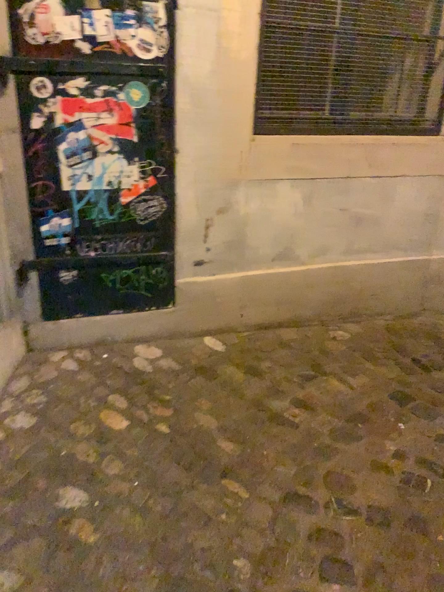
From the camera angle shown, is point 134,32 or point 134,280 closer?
point 134,32

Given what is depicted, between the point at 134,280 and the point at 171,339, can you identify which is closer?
the point at 134,280

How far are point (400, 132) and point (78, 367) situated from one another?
1.90 m

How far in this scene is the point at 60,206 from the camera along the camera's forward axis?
1946 mm

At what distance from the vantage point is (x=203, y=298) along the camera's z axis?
7.59 ft

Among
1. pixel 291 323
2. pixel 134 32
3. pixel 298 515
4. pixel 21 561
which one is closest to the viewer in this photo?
pixel 21 561

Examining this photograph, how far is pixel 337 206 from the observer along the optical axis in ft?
7.86

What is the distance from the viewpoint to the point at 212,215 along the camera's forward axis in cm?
218

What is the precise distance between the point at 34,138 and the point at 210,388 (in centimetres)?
118

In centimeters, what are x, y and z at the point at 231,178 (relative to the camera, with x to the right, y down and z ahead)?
(4, -49, 215)

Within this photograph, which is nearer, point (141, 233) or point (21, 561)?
point (21, 561)

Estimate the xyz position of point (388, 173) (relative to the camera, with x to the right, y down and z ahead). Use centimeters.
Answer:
(82, -57, 242)

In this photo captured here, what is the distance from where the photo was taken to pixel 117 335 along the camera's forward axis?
2.23 meters

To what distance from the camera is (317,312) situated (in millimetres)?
2572

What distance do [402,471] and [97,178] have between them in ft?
5.07

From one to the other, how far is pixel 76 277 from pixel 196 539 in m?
1.15

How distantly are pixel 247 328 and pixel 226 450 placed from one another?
82cm

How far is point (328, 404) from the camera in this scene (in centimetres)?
199

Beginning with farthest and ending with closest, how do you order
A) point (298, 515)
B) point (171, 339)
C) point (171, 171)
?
point (171, 339)
point (171, 171)
point (298, 515)

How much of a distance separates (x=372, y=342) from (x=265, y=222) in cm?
82

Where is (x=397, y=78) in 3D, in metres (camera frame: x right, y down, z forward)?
(0.88, -1.05, 2.46)

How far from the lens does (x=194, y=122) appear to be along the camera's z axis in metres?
2.00

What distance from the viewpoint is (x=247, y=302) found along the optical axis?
2.40 metres
